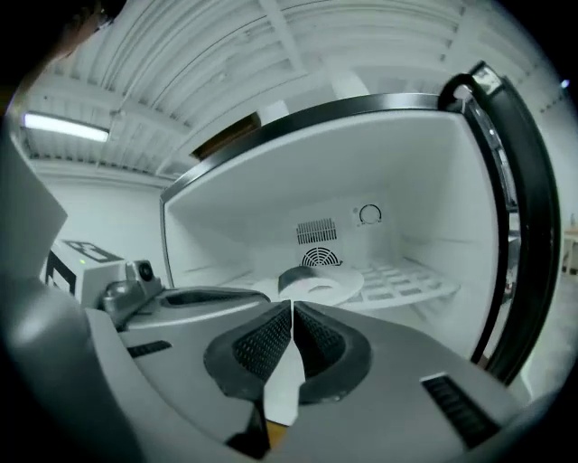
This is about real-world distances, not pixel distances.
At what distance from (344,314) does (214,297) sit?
0.090 m

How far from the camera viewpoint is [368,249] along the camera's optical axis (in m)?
0.308

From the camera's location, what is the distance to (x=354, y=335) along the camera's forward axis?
0.054 meters

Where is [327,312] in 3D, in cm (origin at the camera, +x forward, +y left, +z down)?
(7.9, -2.4, 5.1)

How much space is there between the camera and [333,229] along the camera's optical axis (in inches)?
12.95

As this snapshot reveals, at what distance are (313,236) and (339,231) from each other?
64 millimetres

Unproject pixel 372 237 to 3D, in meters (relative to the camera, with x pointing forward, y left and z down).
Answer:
(0.304, -0.202, 0.009)

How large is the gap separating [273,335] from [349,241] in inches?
11.59

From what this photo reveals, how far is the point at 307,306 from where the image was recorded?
0.298 feet

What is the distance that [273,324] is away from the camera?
0.076m

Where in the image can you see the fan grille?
(319, 257)

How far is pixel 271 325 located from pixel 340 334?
41 millimetres

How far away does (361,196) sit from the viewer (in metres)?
0.302

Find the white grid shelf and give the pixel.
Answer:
(411, 282)

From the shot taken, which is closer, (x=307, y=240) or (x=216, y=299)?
(x=216, y=299)

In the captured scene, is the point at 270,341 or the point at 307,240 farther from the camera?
the point at 307,240

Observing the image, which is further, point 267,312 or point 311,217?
point 311,217

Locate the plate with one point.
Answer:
[340, 288]

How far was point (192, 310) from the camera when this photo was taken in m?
0.068

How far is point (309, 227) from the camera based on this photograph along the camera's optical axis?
1.134 feet
